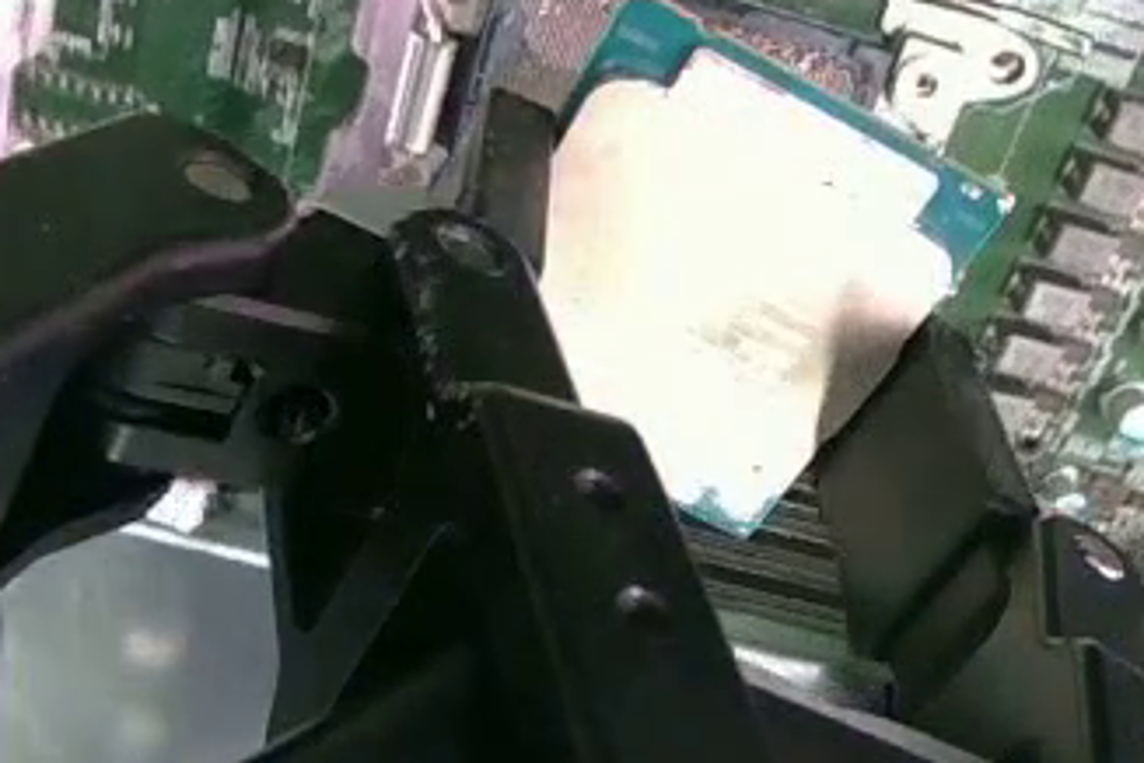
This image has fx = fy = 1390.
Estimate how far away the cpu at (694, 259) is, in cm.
15.4
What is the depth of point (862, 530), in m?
0.144
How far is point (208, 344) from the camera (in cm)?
10.1
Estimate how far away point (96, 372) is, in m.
0.099
